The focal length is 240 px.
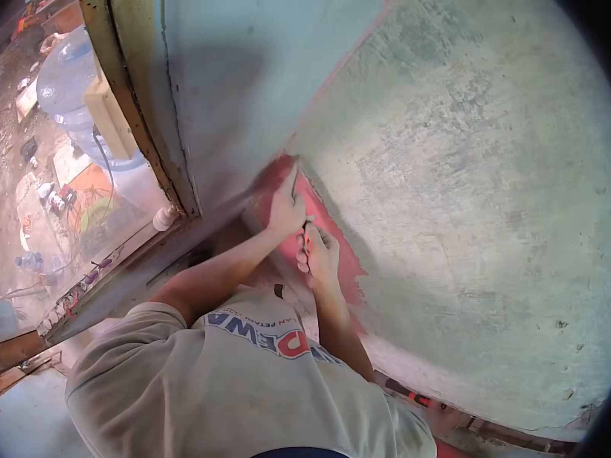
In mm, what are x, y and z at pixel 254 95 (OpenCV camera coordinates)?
(-59, -166, 251)

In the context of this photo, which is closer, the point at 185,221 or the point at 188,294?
the point at 188,294

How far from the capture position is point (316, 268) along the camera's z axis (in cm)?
44.2

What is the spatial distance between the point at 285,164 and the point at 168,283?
459 mm

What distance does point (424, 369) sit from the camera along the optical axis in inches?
23.99

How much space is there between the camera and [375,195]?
1.396 ft

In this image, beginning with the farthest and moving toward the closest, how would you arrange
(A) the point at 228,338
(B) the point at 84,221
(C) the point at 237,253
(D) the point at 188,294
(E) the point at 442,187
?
(B) the point at 84,221
(C) the point at 237,253
(D) the point at 188,294
(E) the point at 442,187
(A) the point at 228,338

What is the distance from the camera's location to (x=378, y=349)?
842 millimetres

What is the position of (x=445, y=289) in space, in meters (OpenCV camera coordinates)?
(0.280, 0.115, 0.392)

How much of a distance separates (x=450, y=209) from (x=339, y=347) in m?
0.321

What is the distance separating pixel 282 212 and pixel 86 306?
770mm

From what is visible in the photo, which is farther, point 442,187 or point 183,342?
point 442,187

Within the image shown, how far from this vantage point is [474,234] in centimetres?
28.9

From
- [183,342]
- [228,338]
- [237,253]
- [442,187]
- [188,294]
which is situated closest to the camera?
[183,342]

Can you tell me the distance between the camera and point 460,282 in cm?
35.0

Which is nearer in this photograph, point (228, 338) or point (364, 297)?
point (228, 338)

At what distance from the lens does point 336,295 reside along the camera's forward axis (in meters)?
0.434

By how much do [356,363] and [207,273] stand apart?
340mm

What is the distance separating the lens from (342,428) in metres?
0.161

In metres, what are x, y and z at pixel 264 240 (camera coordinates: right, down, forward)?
(-0.078, 0.022, 0.445)

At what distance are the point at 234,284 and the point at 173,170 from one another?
0.232m

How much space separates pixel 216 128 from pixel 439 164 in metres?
0.307

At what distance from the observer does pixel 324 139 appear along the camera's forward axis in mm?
438
